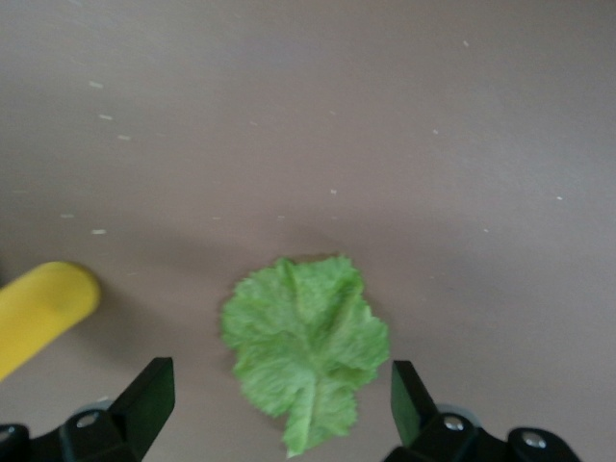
| end-effector offset to the yellow squeeze bottle @ <56, 294> | 14.7 cm left, then 1.4 cm up, then 6.9 cm forward |
| the lettuce @ <306, 339> lateral offset from jaws | 0.9 cm right |
| sensor-to-lettuce @ <306, 339> distance | 27.2 cm |
